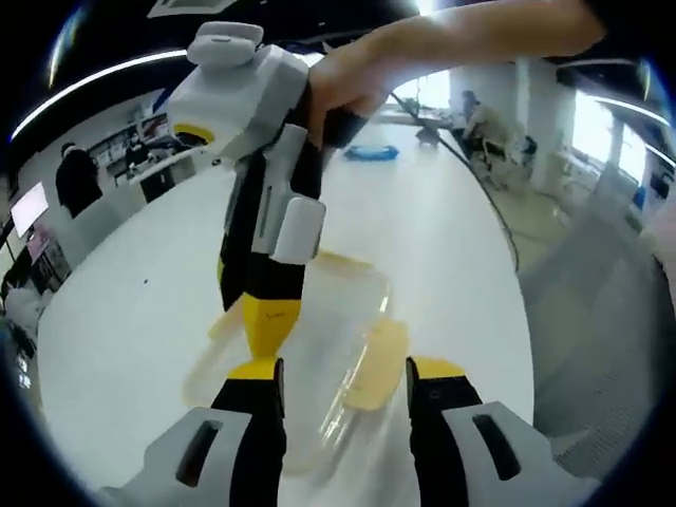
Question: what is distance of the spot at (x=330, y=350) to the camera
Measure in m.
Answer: 0.206 meters

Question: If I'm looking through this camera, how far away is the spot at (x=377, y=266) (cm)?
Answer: 29.6 centimeters

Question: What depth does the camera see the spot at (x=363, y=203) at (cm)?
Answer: 44.5 centimeters

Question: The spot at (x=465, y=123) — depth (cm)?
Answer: 243.6 centimeters

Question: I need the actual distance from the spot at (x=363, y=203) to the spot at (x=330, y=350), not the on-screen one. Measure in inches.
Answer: 12.4 inches

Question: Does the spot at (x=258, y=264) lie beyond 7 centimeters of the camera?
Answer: Yep

